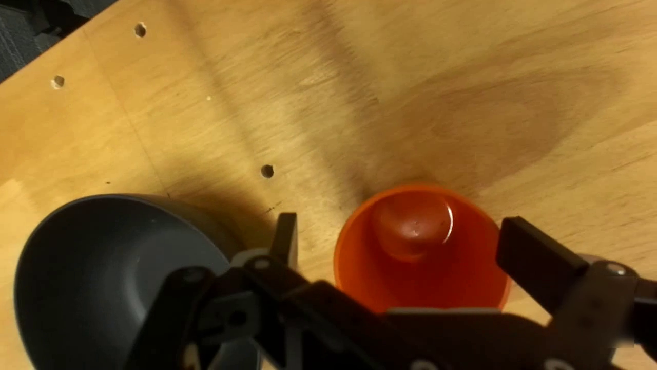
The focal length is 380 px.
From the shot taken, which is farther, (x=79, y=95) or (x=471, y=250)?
(x=79, y=95)

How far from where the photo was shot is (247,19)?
24.7 cm

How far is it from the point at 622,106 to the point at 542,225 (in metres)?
0.08

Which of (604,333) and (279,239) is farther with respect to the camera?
(279,239)

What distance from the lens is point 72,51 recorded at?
10.85 inches

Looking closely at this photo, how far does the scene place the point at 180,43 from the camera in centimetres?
25.9

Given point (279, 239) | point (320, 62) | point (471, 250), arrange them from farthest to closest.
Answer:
point (320, 62)
point (471, 250)
point (279, 239)

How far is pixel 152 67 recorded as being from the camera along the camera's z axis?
0.872 feet

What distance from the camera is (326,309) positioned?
8.7 centimetres

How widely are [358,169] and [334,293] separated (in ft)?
0.53

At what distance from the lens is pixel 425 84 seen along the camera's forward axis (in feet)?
0.76

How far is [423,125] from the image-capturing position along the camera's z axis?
9.33 inches

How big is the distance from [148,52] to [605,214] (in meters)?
0.32

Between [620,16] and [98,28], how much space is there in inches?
13.00

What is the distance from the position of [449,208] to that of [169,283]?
180 mm

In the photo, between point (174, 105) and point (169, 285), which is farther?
point (174, 105)

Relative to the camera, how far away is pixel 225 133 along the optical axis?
264 millimetres

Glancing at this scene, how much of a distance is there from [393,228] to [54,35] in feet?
1.21

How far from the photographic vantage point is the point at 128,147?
0.28 m

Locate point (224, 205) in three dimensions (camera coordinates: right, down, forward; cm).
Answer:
(-7.7, 1.3, 27.4)

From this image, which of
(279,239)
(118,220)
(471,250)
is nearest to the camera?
(279,239)

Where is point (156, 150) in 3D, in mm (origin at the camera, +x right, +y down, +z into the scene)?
(-127, -27, 277)

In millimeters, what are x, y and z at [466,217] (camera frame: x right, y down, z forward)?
(81, 18, 224)
